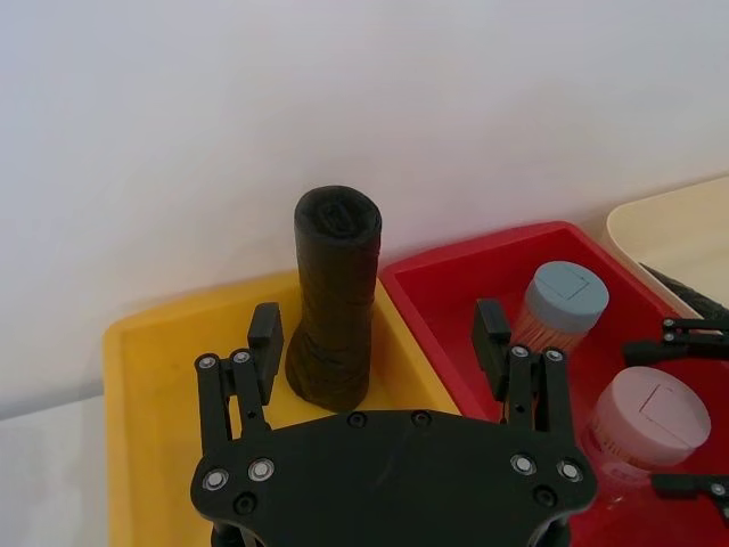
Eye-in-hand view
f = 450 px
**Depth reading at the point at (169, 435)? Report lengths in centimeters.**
30.5 cm

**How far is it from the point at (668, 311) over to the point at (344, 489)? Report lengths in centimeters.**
30.9 cm

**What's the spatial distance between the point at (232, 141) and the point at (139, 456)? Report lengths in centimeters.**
18.3 cm

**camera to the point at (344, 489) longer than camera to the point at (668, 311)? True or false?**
false

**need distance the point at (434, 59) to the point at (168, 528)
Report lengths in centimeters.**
31.6 cm

